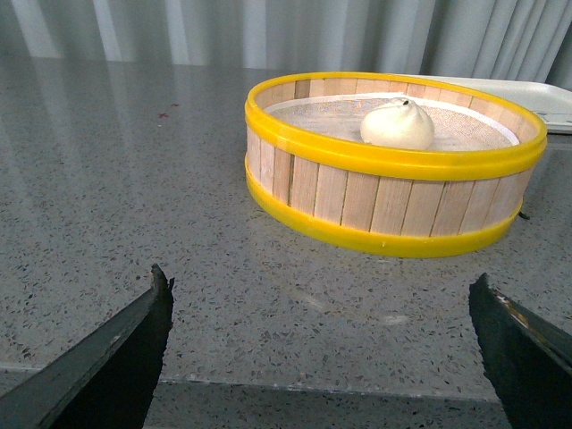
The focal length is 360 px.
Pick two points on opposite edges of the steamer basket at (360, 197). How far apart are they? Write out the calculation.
Actual size ≈ 18.5 cm
Opposite edges: (247, 147), (527, 182)
Size in pixels = √((527 − 247)² + (182 − 147)²) = 282 px
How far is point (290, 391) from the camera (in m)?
0.146
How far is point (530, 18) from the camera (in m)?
0.666
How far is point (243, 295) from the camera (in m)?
0.188
